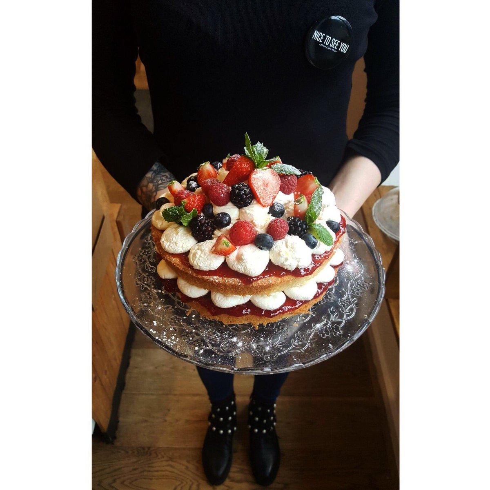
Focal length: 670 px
width of the round black badge pin @ (x=328, y=42) in scene - 6.7 cm.
the glass cake stand @ (x=245, y=338) est. width - 30.9 cm.
length estimate for the mint leaf sprig @ (x=313, y=216) - 6.4 cm.
the layered sponge cake @ (x=248, y=238) physical width - 21.8 cm.
